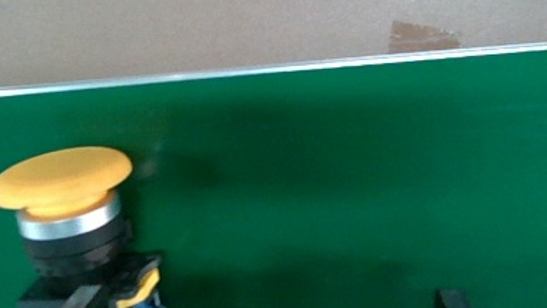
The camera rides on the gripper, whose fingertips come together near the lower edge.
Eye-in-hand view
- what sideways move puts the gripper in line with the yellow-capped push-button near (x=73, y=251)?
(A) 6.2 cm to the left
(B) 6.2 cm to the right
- (A)
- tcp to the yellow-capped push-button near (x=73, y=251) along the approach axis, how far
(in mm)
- 7 mm
